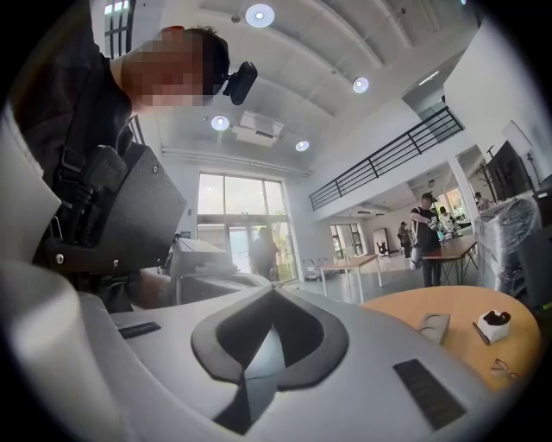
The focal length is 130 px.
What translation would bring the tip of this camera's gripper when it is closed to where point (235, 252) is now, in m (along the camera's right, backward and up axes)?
(-1.627, -4.734, -1.274)

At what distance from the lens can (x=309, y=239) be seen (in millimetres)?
6283

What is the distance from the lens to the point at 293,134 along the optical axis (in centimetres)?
568.7

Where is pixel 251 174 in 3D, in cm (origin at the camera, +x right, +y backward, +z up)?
(-123.1, -601.0, 209.6)

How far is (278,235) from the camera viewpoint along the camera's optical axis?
5982mm

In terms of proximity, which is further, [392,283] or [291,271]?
[291,271]

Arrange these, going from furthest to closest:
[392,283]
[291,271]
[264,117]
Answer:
[291,271], [264,117], [392,283]

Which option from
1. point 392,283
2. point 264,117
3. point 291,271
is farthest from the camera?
point 291,271

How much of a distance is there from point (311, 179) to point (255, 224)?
4044mm

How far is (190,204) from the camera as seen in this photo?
418.5cm

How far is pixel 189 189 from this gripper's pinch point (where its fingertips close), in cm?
545.2

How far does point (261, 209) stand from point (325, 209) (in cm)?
315.1

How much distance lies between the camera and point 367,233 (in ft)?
25.519

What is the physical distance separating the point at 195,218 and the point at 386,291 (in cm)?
603.6

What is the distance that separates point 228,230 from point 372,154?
6.403 metres

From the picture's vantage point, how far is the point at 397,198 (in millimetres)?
4998

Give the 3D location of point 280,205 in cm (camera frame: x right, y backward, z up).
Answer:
(18.8, -655.6, 63.6)

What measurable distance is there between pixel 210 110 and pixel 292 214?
18.341 ft

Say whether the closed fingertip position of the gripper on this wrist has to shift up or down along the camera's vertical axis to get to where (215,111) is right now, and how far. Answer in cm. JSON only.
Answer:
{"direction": "up", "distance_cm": 395.8}

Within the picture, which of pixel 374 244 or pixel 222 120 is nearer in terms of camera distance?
pixel 222 120

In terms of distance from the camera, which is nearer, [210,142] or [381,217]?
[210,142]

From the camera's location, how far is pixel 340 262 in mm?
3197

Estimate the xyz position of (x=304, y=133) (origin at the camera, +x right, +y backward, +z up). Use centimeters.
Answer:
(143.8, -595.2, 439.4)

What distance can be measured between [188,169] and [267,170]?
3599mm

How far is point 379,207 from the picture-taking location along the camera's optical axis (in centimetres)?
592.4

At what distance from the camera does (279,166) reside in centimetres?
610.7

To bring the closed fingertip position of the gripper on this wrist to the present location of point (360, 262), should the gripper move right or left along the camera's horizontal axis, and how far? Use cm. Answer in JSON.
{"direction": "right", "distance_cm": 180.9}
